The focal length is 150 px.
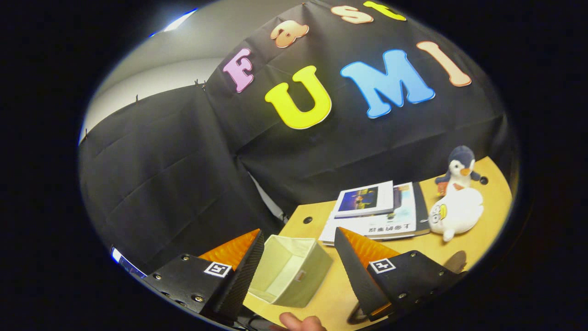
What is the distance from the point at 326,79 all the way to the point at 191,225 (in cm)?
121.3

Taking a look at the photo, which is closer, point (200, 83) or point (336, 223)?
point (336, 223)

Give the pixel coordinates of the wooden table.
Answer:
(487, 230)

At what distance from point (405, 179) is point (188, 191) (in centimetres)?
126.7

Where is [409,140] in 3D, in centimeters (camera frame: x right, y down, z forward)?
(48.8, -15.8, 52.3)

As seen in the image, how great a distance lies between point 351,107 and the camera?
58.7cm

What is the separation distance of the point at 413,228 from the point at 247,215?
1.05m

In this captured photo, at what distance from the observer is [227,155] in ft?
3.52

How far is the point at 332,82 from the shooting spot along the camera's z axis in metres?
0.56

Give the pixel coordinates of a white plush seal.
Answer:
[457, 211]

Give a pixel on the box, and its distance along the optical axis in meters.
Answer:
(294, 276), 0.267 meters

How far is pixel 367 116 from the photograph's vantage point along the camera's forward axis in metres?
0.57

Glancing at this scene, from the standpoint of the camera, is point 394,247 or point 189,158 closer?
point 394,247

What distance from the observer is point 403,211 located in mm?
385

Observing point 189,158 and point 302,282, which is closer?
point 302,282

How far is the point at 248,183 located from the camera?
1.15 m

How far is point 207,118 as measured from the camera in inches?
39.65

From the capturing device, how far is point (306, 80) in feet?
1.97

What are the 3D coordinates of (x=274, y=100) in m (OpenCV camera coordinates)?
(-0.138, -0.447, 0.742)

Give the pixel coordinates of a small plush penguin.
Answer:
(460, 168)

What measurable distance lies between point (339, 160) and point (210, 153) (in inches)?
35.29
